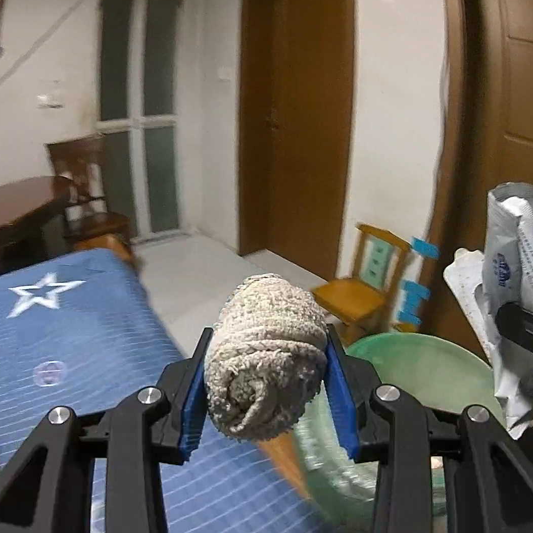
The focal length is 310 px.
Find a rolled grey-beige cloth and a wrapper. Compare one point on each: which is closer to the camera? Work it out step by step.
Rolled grey-beige cloth: at (267, 346), depth: about 9.1 cm
Wrapper: at (514, 291), depth: about 15.5 cm
Compare the depths: 9.1 < 15.5
Closer to the camera: rolled grey-beige cloth
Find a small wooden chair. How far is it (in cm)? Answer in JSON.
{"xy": [368, 281], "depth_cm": 138.7}
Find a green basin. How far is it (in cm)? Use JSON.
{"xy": [419, 372], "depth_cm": 41.2}
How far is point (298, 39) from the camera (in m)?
1.547
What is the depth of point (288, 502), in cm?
18.6
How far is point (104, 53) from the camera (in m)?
1.611
